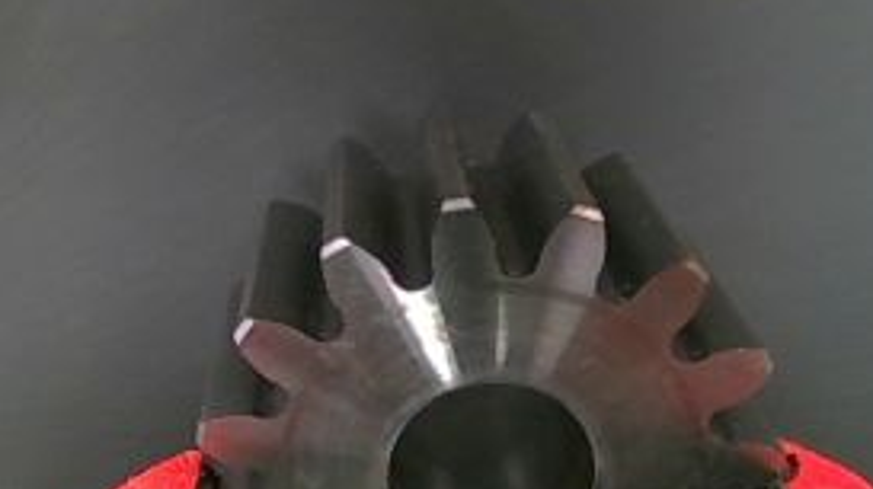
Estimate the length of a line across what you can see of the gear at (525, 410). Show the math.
True span ~ 3.9 cm
Edges: (208, 453), (766, 379)
Apparent span = sqrt((766 - 208)**2 + (453 - 379)**2) = 563 px
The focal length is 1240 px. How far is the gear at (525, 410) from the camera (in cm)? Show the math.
Depth = focal length * true span / apparent span = 1240 * 3.9 / 563 = 8.6 cm
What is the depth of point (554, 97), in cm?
12.4
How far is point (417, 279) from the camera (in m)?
0.084
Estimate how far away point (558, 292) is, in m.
0.082
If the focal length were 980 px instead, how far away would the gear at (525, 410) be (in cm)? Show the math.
Depth = focal length * true span / apparent span = 980 * 3.9 / 563 = 6.8 cm
